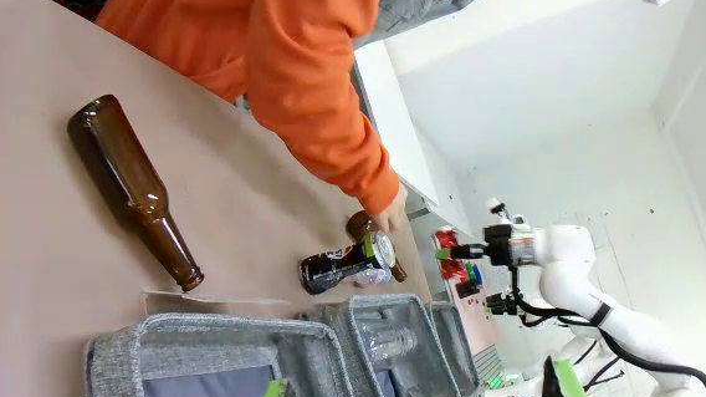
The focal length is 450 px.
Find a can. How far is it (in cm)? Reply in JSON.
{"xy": [321, 271], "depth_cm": 62.4}
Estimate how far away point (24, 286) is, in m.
0.24
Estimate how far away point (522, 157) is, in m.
3.62
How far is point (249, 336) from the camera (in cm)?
44.4
